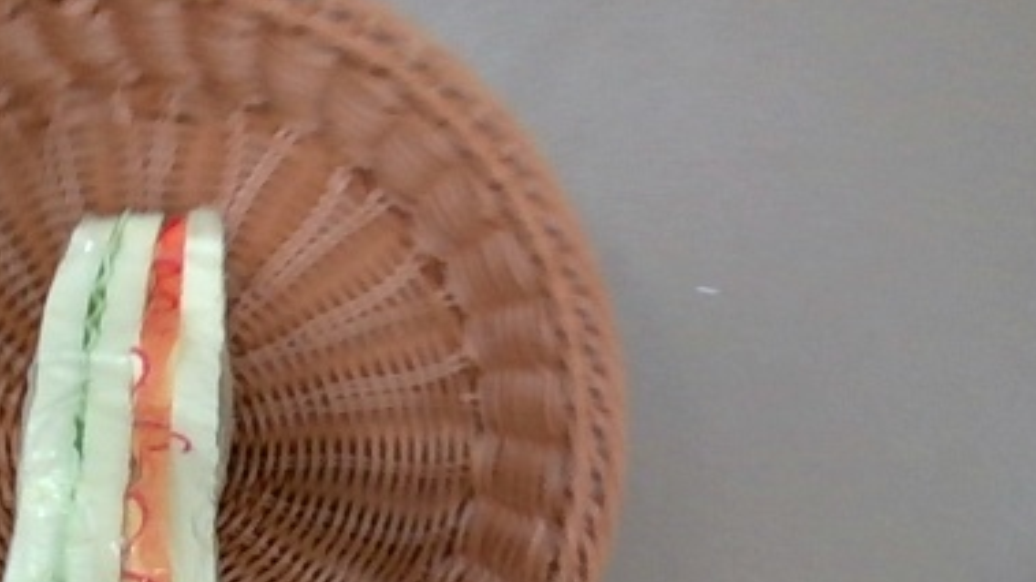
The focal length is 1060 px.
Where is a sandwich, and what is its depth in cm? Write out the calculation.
Position in the image: (121, 460)
Endpoints: (20, 467), (222, 476)
Apparent size = sqrt((222 - 20)^2 + (476 - 467)^2) = 202 px
Physical size ≈ 5.0 cm
Distance from the camera = focal length * physical size / apparent size = 1060 * 5.0 / 202 = 26.2 cm
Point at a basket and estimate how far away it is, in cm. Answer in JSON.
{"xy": [416, 173], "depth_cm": 32.2}
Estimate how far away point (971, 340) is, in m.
0.37
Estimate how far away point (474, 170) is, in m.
0.30
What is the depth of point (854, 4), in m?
0.34
